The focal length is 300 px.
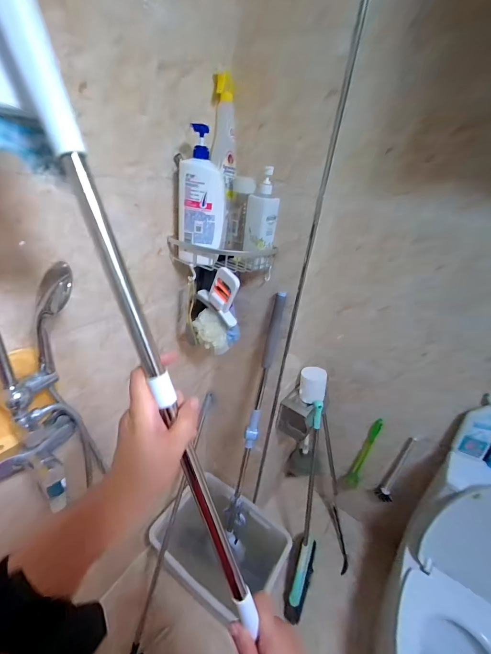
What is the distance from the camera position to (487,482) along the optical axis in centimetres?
81.6

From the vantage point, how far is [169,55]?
545mm

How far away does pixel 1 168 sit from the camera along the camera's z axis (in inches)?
16.78

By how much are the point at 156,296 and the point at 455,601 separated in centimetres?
107.8

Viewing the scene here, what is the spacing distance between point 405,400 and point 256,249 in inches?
33.25

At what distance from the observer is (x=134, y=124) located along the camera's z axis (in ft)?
1.815

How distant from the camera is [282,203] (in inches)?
28.01

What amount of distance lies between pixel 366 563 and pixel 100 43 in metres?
1.579

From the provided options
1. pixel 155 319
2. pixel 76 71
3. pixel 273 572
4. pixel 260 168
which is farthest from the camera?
pixel 273 572

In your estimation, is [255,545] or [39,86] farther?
[255,545]

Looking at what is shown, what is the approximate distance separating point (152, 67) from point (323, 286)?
771 mm

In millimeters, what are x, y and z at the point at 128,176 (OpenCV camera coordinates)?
(-231, -298, 585)

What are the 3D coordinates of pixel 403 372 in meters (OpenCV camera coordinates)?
(0.574, 0.165, 1.077)

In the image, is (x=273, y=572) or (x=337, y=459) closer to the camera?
(x=273, y=572)

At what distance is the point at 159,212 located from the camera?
67.1cm

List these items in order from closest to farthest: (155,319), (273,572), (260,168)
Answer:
(260,168), (155,319), (273,572)

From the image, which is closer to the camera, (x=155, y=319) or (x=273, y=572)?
(x=155, y=319)

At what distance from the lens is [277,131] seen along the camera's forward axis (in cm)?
65.8

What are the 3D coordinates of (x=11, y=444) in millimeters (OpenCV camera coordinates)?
(-449, 225, 566)

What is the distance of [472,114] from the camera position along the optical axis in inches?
25.03

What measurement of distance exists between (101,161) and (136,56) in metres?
0.182

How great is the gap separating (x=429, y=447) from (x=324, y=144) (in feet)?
2.870

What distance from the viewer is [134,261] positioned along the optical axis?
0.674 metres
